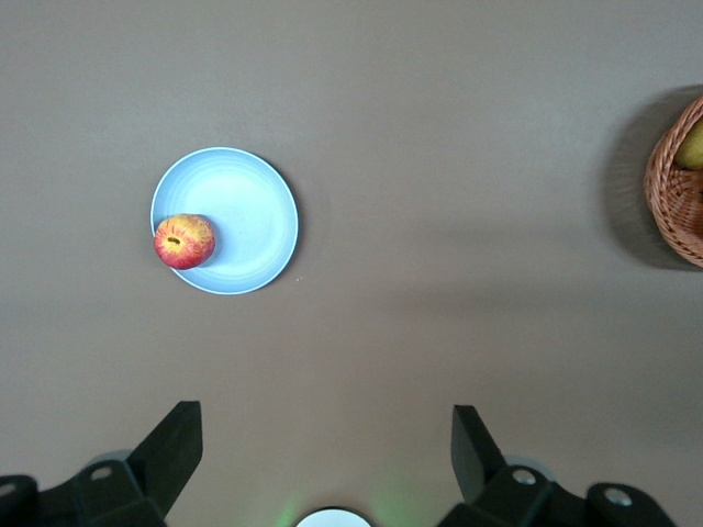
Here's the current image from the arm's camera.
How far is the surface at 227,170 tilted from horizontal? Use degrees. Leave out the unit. 12
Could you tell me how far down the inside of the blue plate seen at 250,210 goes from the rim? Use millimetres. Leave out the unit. 17
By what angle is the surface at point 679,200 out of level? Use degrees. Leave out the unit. 3
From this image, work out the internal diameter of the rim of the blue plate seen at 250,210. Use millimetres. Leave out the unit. 186
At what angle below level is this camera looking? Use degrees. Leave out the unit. 78
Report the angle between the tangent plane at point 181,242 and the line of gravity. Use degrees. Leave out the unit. 87
